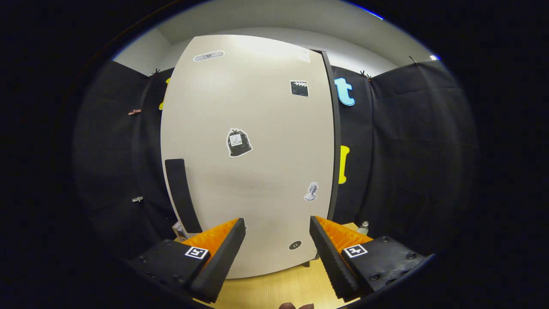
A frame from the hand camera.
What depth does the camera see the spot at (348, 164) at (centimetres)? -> Approximately 95.3 cm.
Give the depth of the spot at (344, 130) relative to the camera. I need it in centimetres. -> Close to 92.1 cm.
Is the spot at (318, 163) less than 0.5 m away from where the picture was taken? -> yep
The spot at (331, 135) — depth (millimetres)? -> It's about 328 mm away.
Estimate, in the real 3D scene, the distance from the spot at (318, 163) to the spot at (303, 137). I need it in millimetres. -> Close to 82 mm.
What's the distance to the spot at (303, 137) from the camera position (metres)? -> Estimated at 0.300 m.
